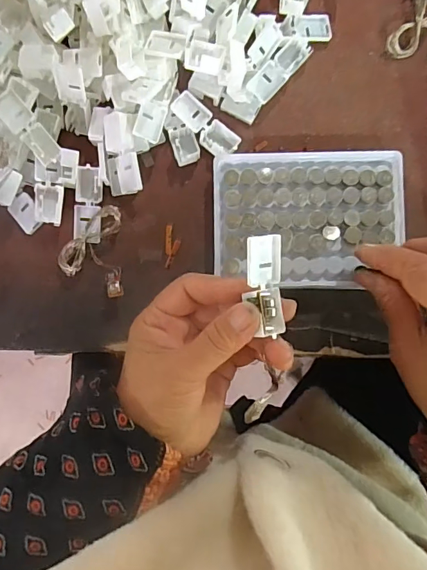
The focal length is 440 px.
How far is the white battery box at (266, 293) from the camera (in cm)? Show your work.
Endpoints: (260, 235), (265, 337)
Actual span ~ 5.5 cm
Apparent span = sqrt((265 - 260)**2 + (337 - 235)**2) = 102 px
Distance = focal length * actual span / apparent span = 440 * 5.5 / 102 = 23.7 cm
